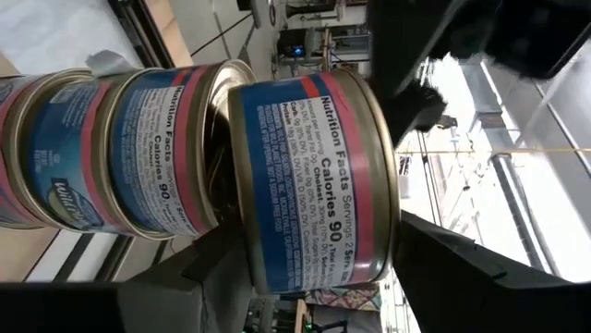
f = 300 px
**Question:** How far is the spot at pixel <450, 126> from me, looking through this camera? Give it in cm. Just the number.
**Answer:** 399.3

**Question:** How far is the spot at pixel <279, 249> from me, looking through this camera? Give it in cm. Just the number.
**Answer:** 8.6

**Question:** How far is the spot at pixel <142, 71> from me, looking through this camera? Give it in cm. Just the number.
**Answer:** 12.6

